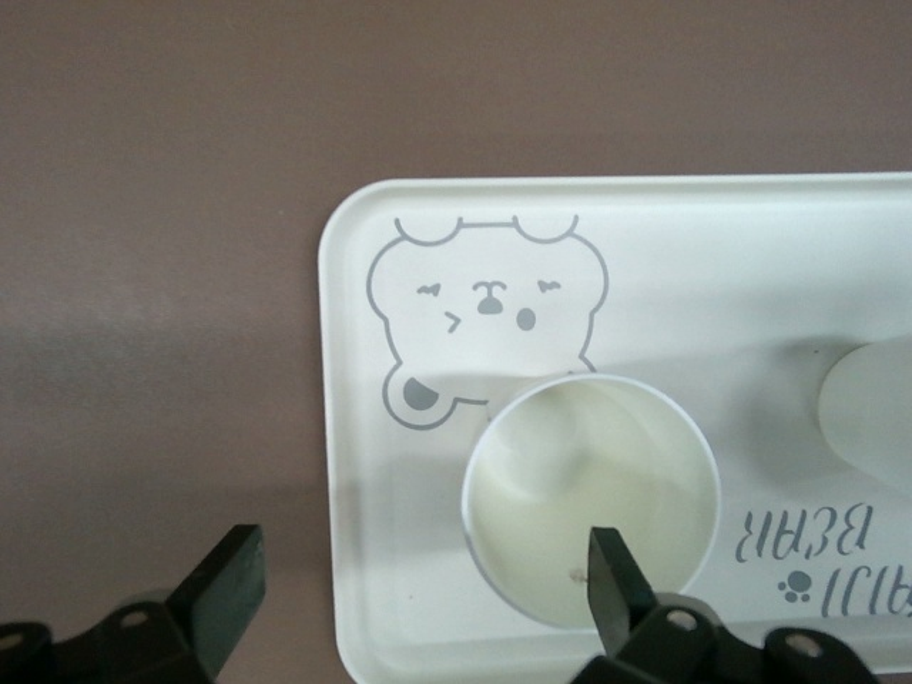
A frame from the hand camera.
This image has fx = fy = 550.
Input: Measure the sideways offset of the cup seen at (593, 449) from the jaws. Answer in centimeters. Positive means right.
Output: 6.8
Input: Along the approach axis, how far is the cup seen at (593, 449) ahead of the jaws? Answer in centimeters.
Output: 7.7
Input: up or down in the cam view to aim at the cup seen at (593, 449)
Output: up
